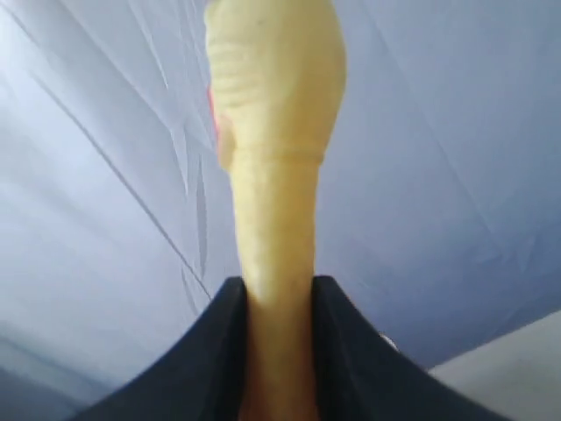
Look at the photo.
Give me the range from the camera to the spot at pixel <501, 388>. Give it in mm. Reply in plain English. From the lens, the spot at pixel <501, 388> is about 467 millimetres away.
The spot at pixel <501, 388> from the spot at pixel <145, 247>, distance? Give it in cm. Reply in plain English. The distance of the spot at pixel <501, 388> from the spot at pixel <145, 247> is about 48.4 centimetres.
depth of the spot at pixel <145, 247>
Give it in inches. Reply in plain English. Along the camera's viewing axis, the spot at pixel <145, 247> is 25.0 inches out.
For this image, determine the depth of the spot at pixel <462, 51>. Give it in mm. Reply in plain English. Seen from the camera, the spot at pixel <462, 51> lies at a depth of 487 millimetres.
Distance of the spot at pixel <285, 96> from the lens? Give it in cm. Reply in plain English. From the viewpoint of this photo, the spot at pixel <285, 96> is 10.3 centimetres away.
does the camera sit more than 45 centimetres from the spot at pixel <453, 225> Yes
